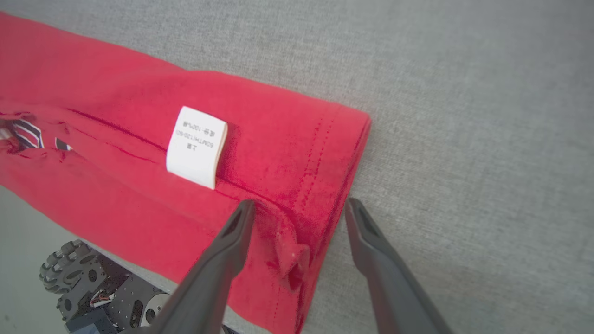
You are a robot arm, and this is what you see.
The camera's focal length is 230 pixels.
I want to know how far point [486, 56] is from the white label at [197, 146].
5.0 inches
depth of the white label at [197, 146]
3.9 inches
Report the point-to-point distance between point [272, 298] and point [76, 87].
7.2 inches
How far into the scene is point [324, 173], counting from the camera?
4.1 inches
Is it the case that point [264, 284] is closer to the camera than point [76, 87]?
yes
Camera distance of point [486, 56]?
3.6 inches
